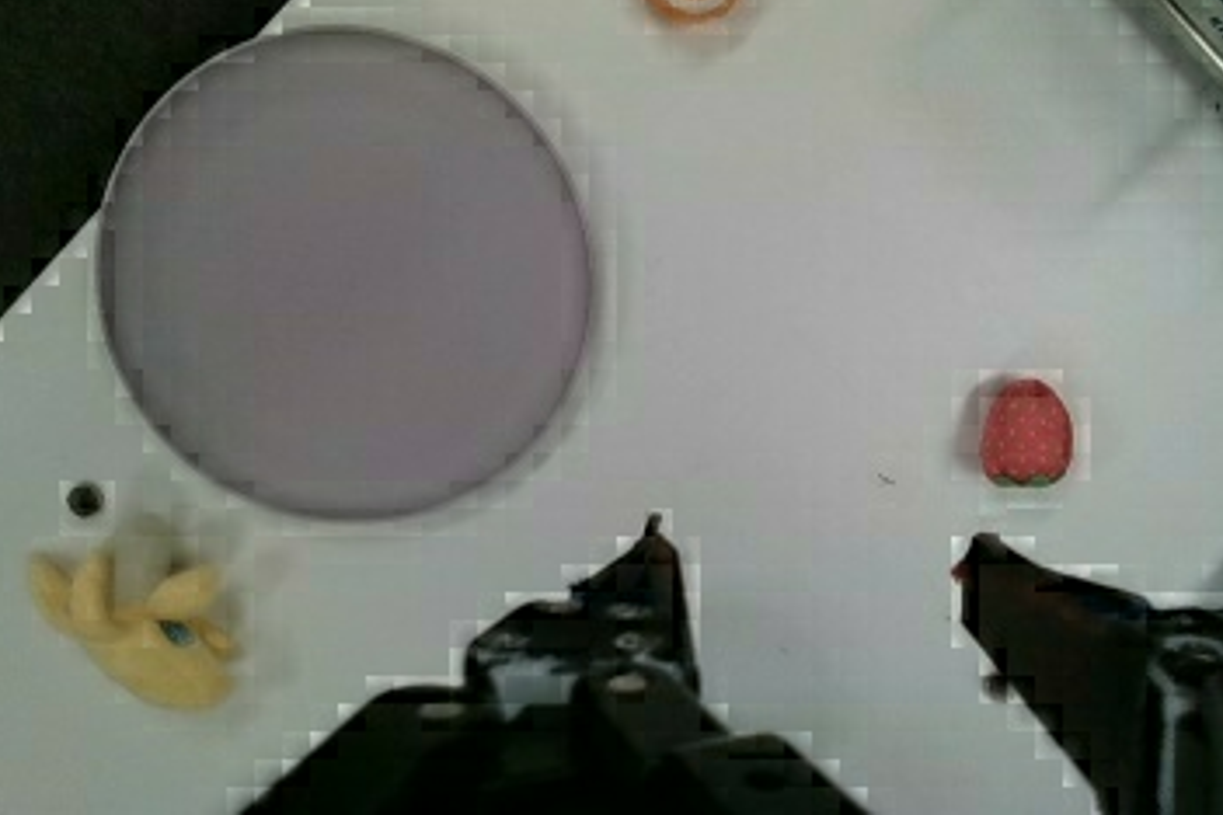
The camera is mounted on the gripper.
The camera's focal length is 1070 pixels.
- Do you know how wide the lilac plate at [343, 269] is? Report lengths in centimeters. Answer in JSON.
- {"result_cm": 23.6}
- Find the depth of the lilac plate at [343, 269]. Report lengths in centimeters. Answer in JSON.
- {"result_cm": 52.5}
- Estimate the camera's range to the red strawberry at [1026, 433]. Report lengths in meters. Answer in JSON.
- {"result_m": 0.539}
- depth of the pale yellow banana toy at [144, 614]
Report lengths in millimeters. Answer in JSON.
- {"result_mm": 527}
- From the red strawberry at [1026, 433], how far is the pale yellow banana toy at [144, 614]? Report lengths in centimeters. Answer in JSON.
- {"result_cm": 44.4}
